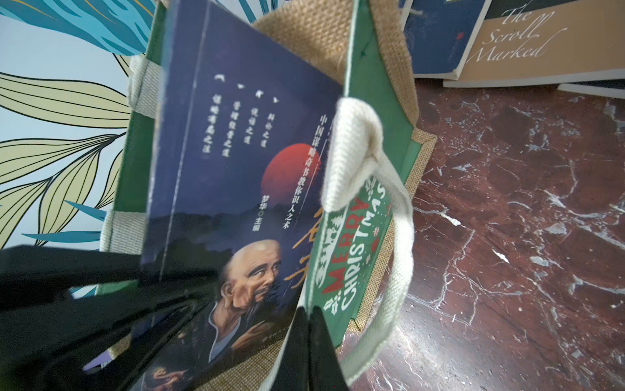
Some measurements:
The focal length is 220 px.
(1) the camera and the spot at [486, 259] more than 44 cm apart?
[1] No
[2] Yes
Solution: 1
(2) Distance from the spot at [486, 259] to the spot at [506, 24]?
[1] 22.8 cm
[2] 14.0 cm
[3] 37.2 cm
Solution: 1
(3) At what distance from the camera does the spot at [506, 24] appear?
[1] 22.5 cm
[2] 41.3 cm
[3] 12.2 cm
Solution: 1
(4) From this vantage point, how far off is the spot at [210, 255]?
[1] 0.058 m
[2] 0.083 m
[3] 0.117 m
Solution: 3
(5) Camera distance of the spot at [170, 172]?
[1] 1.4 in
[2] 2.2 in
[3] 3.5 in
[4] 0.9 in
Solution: 3
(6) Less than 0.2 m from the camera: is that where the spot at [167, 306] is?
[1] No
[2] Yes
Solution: 2
